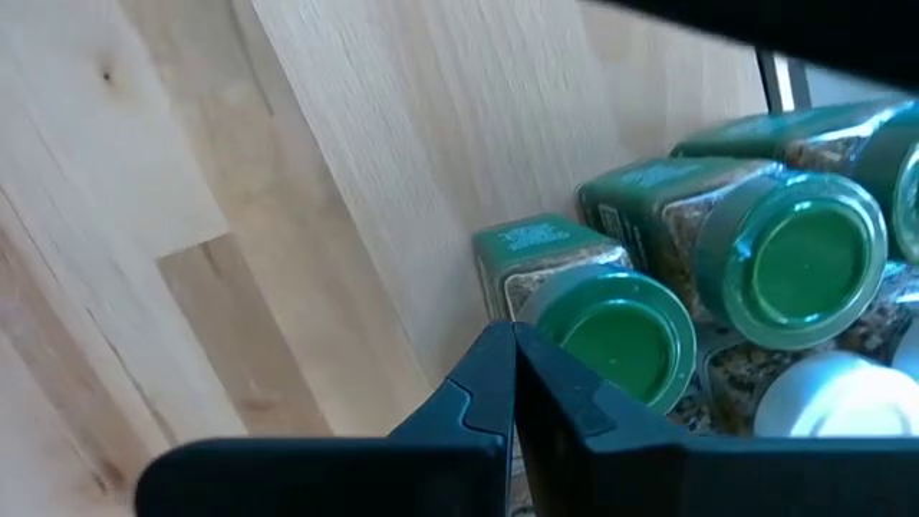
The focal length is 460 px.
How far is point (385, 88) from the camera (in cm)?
19.4
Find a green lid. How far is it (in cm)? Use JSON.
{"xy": [793, 234], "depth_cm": 11.0}
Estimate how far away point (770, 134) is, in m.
0.153
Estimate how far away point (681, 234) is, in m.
0.130
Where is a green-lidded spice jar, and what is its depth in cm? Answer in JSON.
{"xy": [757, 234], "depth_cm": 11.0}
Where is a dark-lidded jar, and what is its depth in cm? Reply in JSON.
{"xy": [853, 141], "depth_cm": 12.8}
